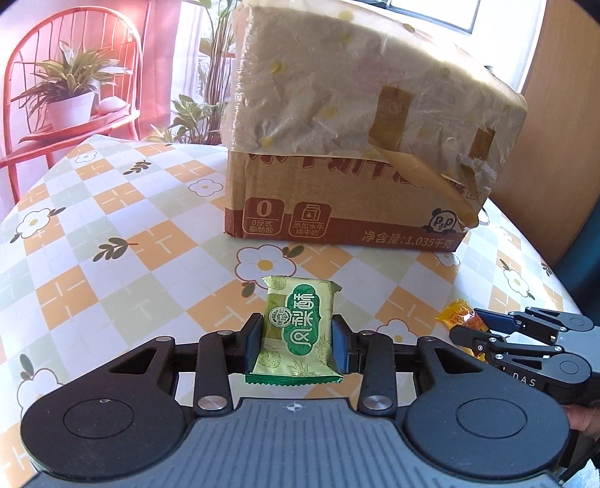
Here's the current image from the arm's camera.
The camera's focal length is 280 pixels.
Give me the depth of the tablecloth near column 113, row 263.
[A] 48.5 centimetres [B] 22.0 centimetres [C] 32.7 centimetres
B

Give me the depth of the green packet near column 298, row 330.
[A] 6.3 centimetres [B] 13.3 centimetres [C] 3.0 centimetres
B

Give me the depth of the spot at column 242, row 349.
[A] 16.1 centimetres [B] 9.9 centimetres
B

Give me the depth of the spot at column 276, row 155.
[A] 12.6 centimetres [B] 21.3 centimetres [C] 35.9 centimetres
B

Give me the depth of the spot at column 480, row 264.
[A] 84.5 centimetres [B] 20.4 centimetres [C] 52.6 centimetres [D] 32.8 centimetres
D

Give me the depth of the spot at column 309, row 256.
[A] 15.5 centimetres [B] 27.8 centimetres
B

